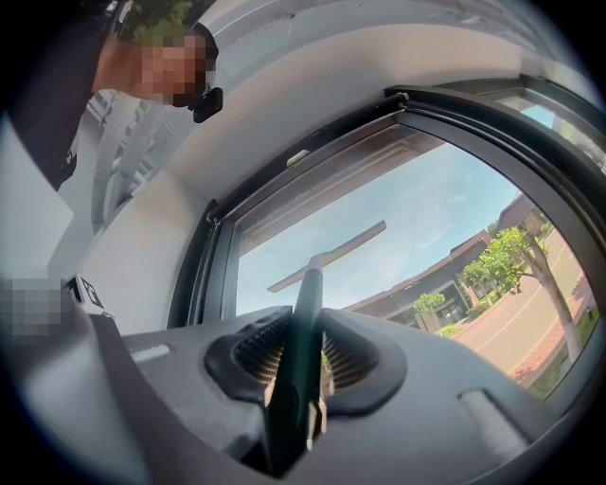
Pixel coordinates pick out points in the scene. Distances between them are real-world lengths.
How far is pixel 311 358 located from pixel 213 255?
443 millimetres

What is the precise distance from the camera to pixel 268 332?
0.077 metres

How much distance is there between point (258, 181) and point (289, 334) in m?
0.439

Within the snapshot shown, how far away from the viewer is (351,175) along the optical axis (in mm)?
462

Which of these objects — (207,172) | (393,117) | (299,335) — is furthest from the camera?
(207,172)

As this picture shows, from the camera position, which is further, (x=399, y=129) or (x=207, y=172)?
(x=207, y=172)

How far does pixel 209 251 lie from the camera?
399 millimetres

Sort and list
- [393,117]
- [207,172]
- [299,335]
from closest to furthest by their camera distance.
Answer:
1. [299,335]
2. [393,117]
3. [207,172]

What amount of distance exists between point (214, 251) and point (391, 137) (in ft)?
2.323

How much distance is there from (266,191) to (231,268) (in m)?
0.294

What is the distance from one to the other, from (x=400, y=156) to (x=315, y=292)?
1.638 feet

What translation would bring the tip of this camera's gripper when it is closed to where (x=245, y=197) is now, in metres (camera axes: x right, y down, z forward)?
(-0.200, -0.198, 0.341)

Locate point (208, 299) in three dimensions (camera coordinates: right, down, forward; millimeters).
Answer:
(-260, 156, 319)

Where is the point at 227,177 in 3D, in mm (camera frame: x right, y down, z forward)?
(-328, -259, 516)

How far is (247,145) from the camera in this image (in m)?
0.442

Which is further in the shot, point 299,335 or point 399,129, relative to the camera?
point 399,129

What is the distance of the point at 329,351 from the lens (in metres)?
0.093

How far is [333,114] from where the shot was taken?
1.343ft

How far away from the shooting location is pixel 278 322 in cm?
8.9

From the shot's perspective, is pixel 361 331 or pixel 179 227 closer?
pixel 361 331

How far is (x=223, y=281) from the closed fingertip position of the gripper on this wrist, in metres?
0.387

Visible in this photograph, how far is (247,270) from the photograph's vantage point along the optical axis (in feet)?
1.542

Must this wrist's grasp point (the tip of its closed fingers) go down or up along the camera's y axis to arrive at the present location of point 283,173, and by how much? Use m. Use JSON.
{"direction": "up", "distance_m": 0.258}

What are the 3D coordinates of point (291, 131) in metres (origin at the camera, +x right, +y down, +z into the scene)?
(-0.059, -0.390, 0.437)

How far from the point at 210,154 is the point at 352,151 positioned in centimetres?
52.1

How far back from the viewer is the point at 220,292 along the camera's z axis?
0.362 meters

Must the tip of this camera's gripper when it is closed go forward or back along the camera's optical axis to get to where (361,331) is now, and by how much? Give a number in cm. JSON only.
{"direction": "back", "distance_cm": 3.5}
